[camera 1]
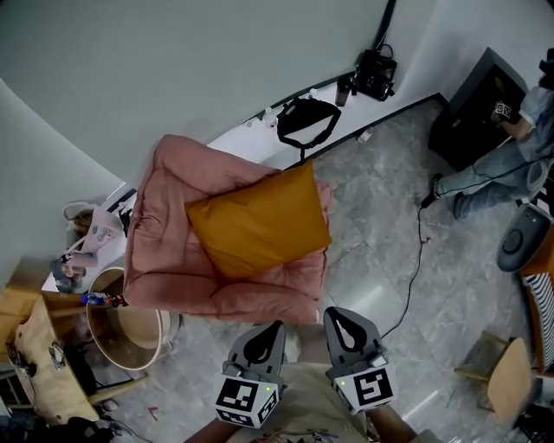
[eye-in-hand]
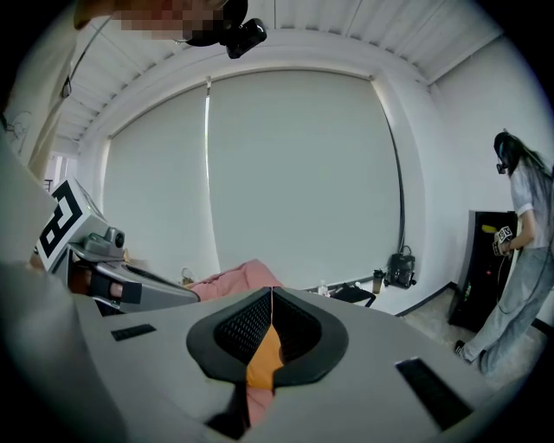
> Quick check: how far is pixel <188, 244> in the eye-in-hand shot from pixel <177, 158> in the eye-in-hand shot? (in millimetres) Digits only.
719
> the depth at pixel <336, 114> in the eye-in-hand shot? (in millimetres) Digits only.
833
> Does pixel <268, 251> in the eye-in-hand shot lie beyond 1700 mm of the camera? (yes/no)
no
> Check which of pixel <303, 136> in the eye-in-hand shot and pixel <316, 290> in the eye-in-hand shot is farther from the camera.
pixel <316, 290> in the eye-in-hand shot
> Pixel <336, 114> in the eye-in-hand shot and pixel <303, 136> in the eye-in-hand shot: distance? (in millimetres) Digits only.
370
